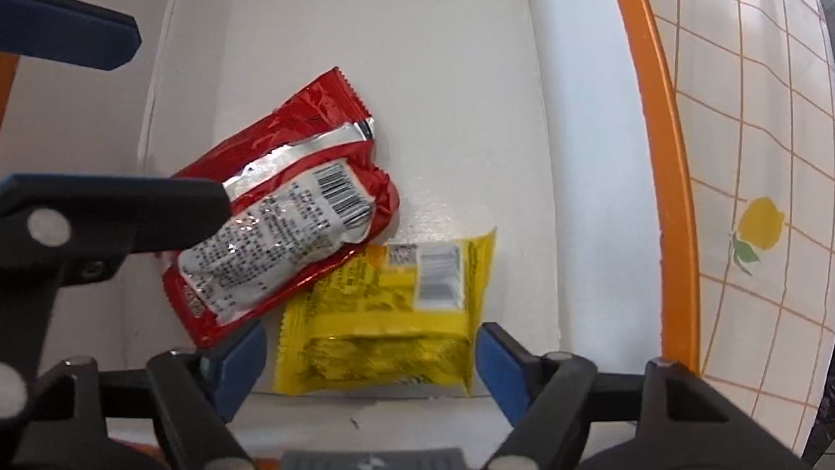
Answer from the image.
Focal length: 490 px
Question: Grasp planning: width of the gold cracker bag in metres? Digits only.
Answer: 0.058

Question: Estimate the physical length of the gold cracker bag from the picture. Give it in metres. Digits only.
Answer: 0.082

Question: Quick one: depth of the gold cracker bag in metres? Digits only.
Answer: 0.193

